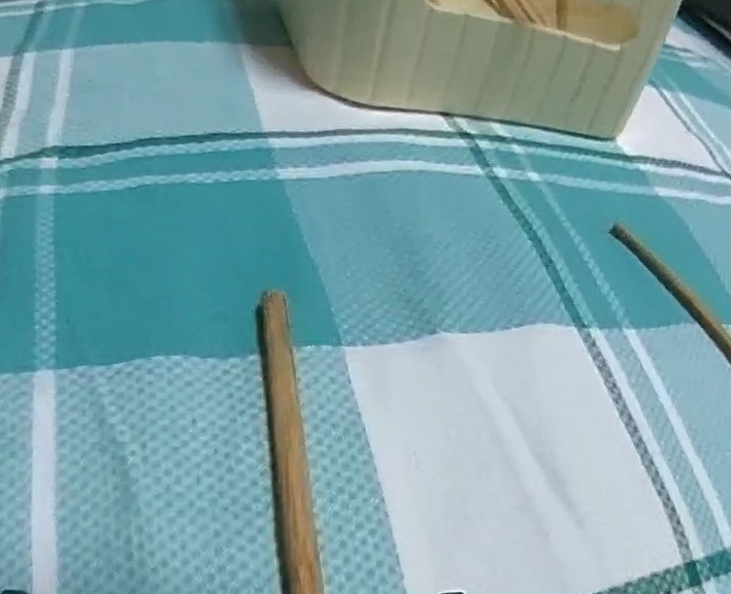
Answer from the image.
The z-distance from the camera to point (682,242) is 24 cm.
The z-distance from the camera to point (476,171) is 23 cm.
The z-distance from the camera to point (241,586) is 11 cm.
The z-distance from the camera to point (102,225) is 17 cm.
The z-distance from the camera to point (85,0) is 29 cm.
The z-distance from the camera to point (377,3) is 22 cm.
